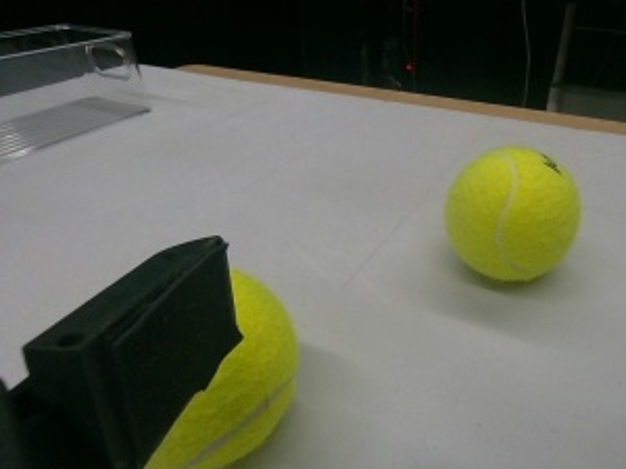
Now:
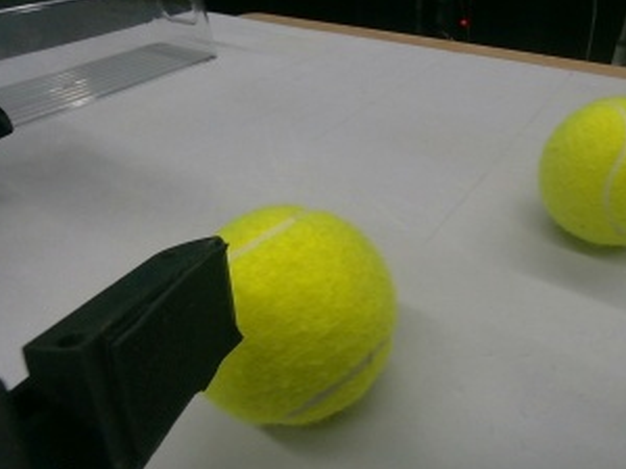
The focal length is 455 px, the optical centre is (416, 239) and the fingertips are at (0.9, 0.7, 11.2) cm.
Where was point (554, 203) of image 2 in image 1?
[458, 245]
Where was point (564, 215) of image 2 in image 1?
[468, 256]
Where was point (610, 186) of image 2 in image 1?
[501, 228]
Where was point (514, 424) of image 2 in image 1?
[415, 457]
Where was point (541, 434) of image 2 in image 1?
[440, 465]
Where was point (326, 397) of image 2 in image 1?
[223, 444]
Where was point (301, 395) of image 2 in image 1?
[195, 444]
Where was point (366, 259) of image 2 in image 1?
[262, 310]
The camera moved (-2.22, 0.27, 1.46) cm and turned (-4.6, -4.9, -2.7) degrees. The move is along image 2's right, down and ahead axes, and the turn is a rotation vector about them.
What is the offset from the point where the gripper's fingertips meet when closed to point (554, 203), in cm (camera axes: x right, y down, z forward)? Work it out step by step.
Match in image 1: (458, 245)
Lens distortion: small
With the camera's turn undone = (458, 245) rotated by (4.6, 4.9, 2.7) degrees = (498, 211)
Shift in x = 498 - 554 = -56 px
Pixels from centre = 498 - 416 = 82 px
Depth = (focal length × move right - pixels from centre × move ahead) / shift = (455 × (-2.22) - 82 × 1.46) / (-56) = (-1010.1 - 119.72) / (-56) = -1129.82 / (-56) = 20.2 cm
Right of the camera = (x - centre x) × depth / focal length = (554 - 416) × 20.2 / 455 = 6.1 cm
Down from the camera = (y - centre y) × depth / focal length = (203 - 239) × 20.2 / 455 = -1.6 cm
Offset = (right, down, depth) - fingertips = (6.1, -1.6, 20.2) - (0.9, 0.7, 11.2) = (5.2, -2.3, 9.0) cm
Between the fingers? no
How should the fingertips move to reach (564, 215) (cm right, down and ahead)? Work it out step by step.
Match in image 1: (468, 256)
Lens distortion: small
With the camera's turn undone = (468, 256) rotated by (4.6, 4.9, 2.7) degrees = (508, 223)
Shift in x = 508 - 564 = -56 px
Pixels from centre = 508 - 416 = 92 px
Depth = (focal length × move right - pixels from centre × move ahead) / shift = (455 × (-2.22) - 92 × 1.46) / (-56) = (-1010.1 - 134.32) / (-56) = -1144.42 / (-56) = 20.4 cm
Right of the camera = (x - centre x) × depth / focal length = (564 - 416) × 20.4 / 455 = 6.6 cm
Down from the camera = (y - centre y) × depth / focal length = (215 - 239) × 20.4 / 455 = -1.1 cm
Offset = (right, down, depth) - fingertips = (6.6, -1.1, 20.4) - (0.9, 0.7, 11.2) = (5.7, -1.8, 9.2) cm
Between the fingers? no
